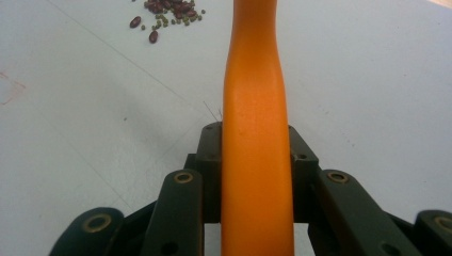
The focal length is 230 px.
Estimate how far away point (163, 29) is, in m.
0.26
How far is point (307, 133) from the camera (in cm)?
19.5
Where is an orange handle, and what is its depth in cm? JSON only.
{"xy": [256, 182], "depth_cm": 7.4}
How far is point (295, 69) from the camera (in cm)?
22.9
